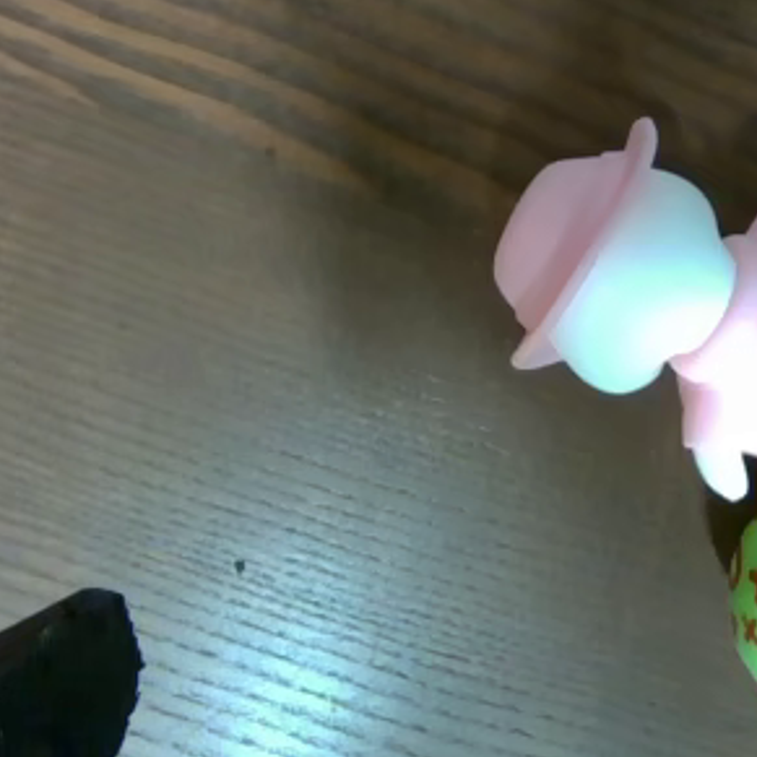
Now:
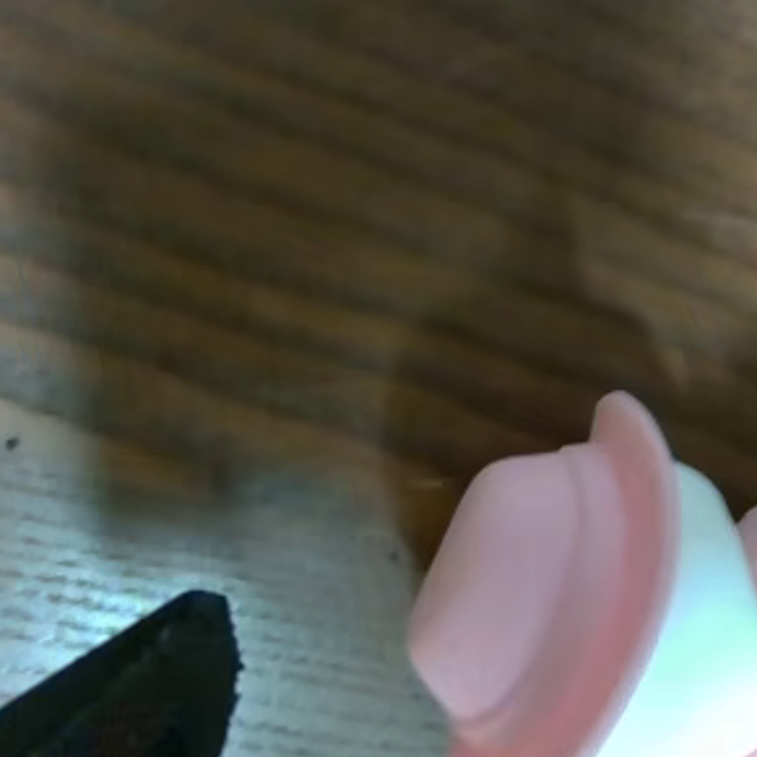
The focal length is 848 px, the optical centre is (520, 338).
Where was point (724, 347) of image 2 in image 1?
[732, 135]
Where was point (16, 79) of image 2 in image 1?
out of view
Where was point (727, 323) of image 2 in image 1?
[734, 118]
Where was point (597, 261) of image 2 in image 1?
[640, 68]
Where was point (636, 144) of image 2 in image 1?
out of view
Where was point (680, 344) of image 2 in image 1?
[699, 130]
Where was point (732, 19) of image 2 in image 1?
out of view
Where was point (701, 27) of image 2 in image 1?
out of view
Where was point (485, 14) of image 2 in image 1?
out of view
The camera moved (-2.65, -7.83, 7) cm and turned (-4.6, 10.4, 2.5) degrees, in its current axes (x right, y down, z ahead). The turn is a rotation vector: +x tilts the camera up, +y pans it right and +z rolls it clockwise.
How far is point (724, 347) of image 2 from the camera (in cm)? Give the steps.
Match in image 1: (732, 135)
Lens distortion: small
Without the rotation = (732, 135) rotated by (4.6, -10.4, -2.5) degrees = (566, 62)
Disparity in y = 62 - 347 = -285 px
Pixels from centre = 62 - 338 = -276 px
Depth = (focal length * move down - pixels from centre * move ahead) / disparity = (848 * (-7.83) - (-276) * 7) / (-285) = (-6639.84 - (-1932)) / (-285) = -4707.84 / (-285) = 16.5 cm
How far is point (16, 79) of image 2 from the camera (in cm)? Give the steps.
Match in image 1: out of view, so can't triangulate
Depth by eye ~ 12.6 cm
